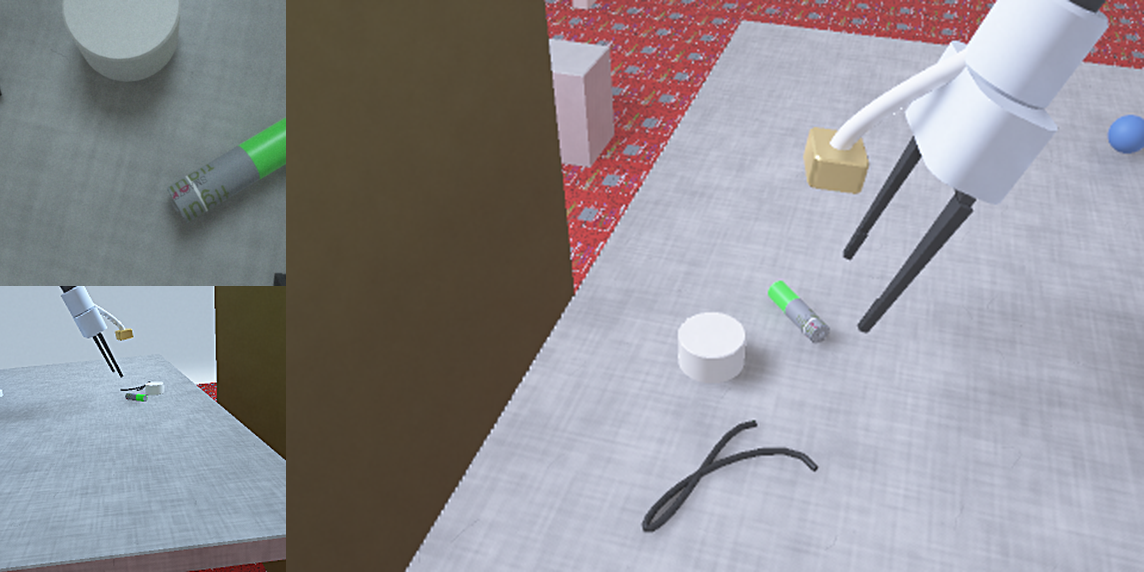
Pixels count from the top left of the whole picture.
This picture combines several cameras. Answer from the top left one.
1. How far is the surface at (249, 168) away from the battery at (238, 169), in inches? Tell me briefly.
Roughly 0.2 inches in a straight line.
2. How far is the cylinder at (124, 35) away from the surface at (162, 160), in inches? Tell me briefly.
Roughly 2.4 inches in a straight line.
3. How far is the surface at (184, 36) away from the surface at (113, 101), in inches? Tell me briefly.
Roughly 2.0 inches in a straight line.
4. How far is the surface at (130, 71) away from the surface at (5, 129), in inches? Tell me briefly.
Roughly 2.8 inches in a straight line.
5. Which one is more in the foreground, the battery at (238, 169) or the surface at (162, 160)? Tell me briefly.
the battery at (238, 169)
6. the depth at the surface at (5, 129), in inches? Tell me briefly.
About 6.5 inches.
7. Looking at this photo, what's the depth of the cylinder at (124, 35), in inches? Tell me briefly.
Roughly 5.4 inches from the viewpoint.
